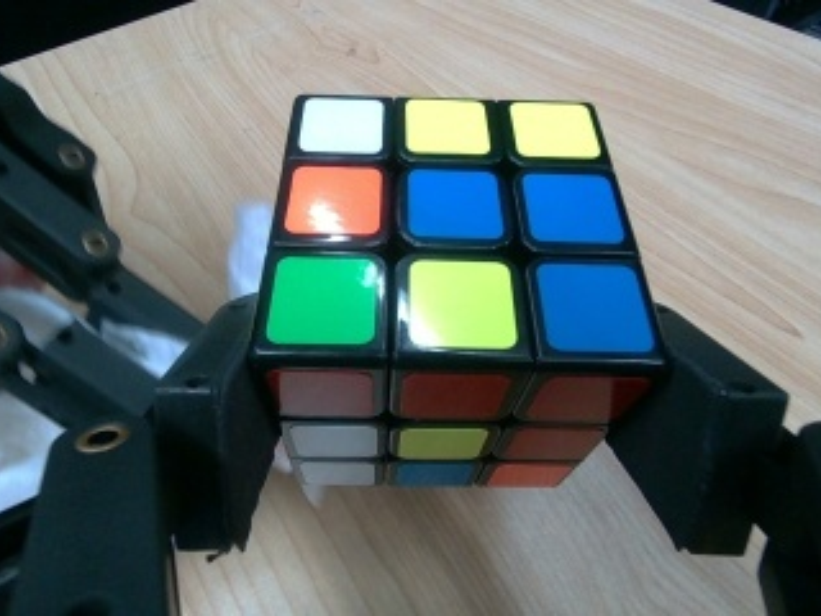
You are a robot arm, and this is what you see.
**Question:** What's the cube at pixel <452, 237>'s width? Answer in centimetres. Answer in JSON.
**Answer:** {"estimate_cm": 4.9}

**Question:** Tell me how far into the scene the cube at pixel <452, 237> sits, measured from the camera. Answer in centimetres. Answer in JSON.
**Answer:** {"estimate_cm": 7.4}

